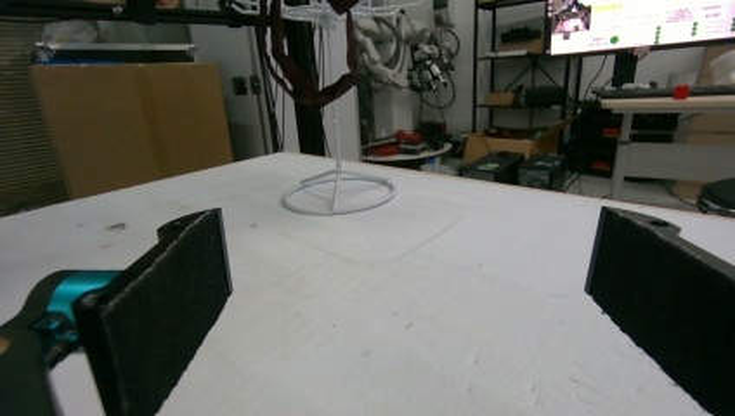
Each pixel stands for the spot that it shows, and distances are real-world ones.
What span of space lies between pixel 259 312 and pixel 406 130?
3.129m

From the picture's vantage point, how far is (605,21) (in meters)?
1.407

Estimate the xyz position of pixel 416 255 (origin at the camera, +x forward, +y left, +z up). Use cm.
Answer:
(30.0, -4.0, -3.8)

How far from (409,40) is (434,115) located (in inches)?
30.18

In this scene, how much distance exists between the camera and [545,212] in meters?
0.366

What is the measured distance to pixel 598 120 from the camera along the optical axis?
2393mm

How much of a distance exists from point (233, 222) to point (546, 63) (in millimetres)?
3119

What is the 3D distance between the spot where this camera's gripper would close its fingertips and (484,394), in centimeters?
10.7

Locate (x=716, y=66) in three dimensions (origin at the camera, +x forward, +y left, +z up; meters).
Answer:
(1.333, -1.242, 0.500)

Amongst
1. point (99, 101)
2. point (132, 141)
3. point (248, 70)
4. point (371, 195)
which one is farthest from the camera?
point (248, 70)

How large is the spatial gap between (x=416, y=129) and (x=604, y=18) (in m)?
2.189

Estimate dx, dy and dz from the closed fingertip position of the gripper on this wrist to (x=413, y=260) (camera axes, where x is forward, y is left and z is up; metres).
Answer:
(0.180, -0.027, -0.035)

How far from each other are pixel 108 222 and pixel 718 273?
0.509 m

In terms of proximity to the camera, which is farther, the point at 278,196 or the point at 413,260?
the point at 278,196

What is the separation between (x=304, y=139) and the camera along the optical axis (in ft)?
4.830

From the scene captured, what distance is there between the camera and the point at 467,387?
17.4 centimetres

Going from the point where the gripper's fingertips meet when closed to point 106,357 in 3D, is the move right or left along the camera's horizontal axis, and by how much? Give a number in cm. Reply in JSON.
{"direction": "left", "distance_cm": 4.6}

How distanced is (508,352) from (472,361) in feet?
0.068

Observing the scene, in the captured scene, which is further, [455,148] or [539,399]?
[455,148]

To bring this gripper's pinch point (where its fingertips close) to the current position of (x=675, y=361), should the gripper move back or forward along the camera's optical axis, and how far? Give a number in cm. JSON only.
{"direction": "back", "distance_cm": 4.9}

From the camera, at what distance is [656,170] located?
1.544m

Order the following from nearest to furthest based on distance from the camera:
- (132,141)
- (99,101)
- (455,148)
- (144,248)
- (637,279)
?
(637,279), (144,248), (99,101), (132,141), (455,148)

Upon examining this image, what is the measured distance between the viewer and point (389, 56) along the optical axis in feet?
9.577

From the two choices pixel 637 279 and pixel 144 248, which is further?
pixel 144 248

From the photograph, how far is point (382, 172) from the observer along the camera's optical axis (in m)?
0.551

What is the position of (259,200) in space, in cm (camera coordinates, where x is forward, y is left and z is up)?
(46.7, 13.4, 0.9)

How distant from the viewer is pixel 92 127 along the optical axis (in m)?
1.502
